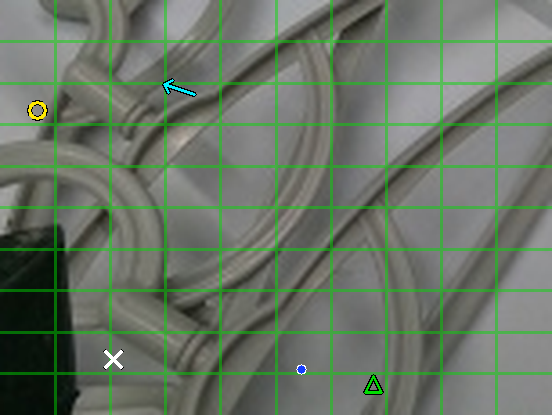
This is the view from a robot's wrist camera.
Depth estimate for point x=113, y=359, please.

approx. 23.5 cm

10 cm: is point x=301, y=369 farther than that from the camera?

yep

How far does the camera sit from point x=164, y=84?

approx. 29.2 cm

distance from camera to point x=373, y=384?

approx. 22.0 cm

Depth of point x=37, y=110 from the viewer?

approx. 29.4 cm

